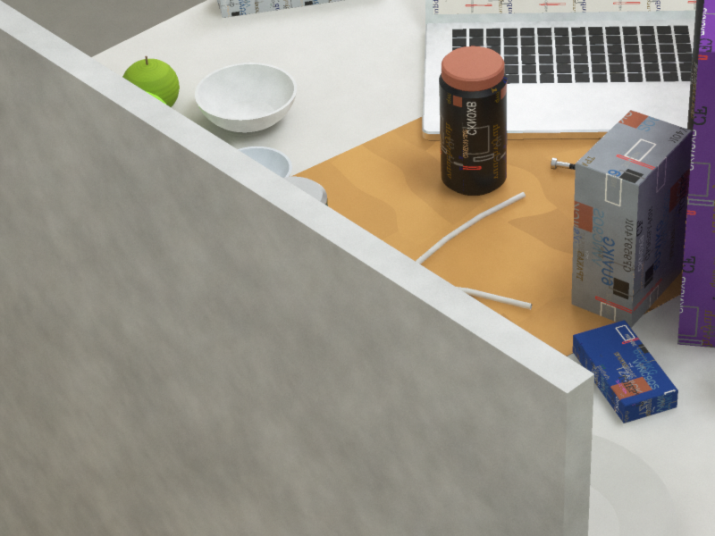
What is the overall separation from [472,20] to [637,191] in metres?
0.559

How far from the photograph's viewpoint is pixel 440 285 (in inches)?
41.71

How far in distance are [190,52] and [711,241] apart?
747 millimetres

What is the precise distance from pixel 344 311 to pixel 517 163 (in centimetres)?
96.8

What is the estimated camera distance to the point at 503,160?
2.006 meters

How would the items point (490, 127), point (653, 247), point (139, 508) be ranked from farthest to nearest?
point (490, 127) > point (653, 247) > point (139, 508)

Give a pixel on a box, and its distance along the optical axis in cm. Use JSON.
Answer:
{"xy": [625, 372], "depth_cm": 177.0}

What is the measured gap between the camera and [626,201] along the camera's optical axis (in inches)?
69.48

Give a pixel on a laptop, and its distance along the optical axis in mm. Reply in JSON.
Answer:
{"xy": [569, 61], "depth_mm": 2181}

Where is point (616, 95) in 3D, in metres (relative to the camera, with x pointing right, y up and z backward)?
(0.276, 0.185, -2.128)

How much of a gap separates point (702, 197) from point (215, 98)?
639mm

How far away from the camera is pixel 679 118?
2089mm

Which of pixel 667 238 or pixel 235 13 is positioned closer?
pixel 667 238

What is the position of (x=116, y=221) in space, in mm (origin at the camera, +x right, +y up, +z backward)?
(-155, 30, -1284)

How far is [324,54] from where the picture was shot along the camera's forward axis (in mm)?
2240

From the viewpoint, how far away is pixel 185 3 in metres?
3.515

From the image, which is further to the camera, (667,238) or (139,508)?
(667,238)

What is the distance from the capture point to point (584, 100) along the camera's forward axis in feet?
6.963

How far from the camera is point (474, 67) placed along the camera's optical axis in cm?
194.4
